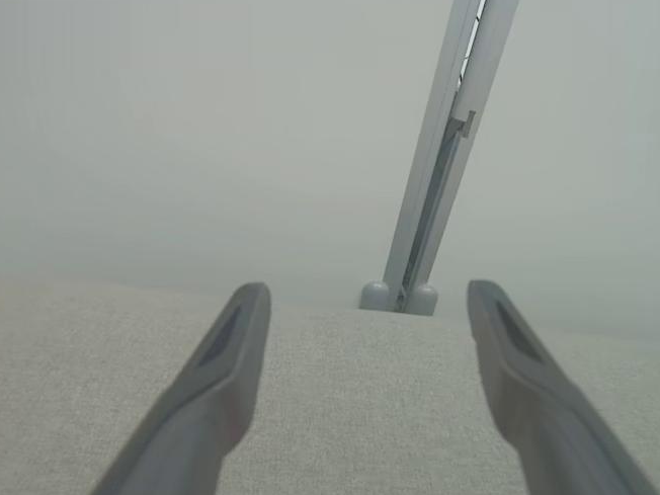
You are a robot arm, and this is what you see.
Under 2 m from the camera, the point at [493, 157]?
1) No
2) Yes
2
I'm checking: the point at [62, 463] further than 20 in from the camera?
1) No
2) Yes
1
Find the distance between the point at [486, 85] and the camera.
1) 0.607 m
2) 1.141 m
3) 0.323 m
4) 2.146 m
1
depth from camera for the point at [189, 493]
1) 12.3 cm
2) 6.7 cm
2
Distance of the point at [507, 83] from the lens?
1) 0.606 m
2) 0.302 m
1
